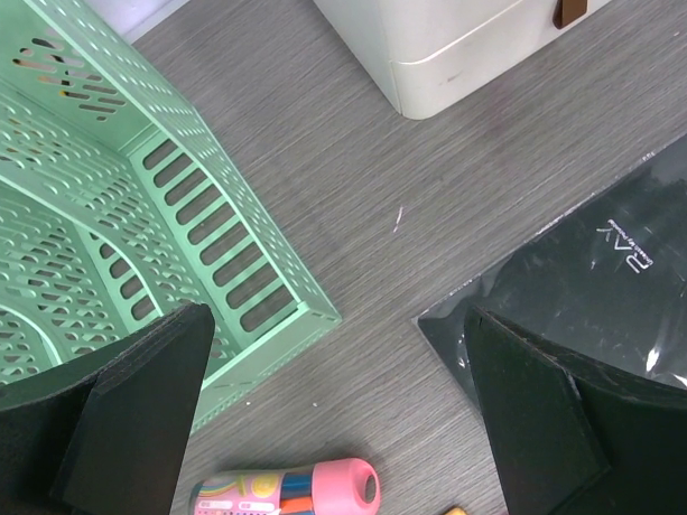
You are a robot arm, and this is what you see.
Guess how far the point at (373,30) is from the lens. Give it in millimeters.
approximately 294 millimeters
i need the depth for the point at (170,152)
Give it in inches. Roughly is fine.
approximately 16 inches
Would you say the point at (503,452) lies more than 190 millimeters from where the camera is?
no
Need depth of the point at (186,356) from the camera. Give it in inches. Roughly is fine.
approximately 5 inches
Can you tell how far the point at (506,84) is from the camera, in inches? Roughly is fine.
approximately 14 inches
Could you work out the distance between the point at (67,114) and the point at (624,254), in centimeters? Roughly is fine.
approximately 44 centimeters
